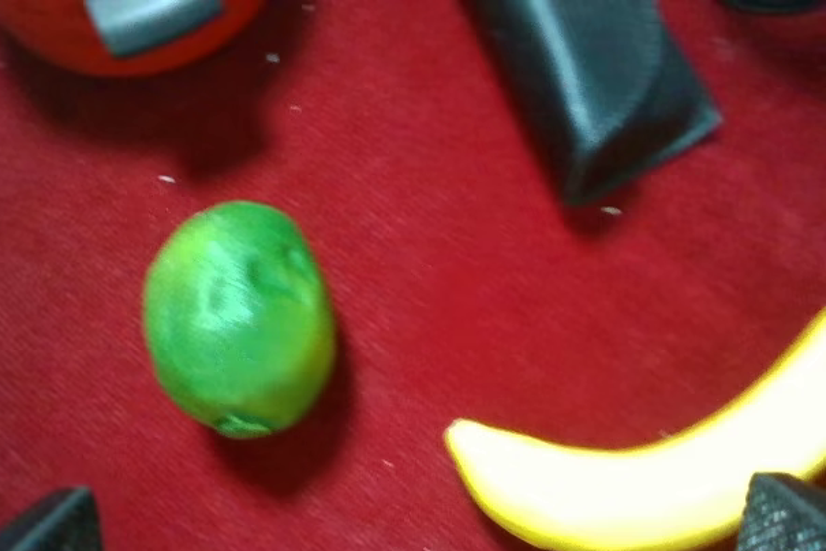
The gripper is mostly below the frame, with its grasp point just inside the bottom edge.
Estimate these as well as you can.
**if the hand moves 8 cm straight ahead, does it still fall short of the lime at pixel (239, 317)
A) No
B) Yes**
B

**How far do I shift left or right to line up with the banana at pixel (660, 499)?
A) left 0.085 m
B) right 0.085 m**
B

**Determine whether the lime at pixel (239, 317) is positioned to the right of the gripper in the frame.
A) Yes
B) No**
B

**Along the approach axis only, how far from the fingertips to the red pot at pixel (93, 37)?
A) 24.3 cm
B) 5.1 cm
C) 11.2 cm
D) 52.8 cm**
A

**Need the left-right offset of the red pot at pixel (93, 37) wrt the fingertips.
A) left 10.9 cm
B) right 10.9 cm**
A

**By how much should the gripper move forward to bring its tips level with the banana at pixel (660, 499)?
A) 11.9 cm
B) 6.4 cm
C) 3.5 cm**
A

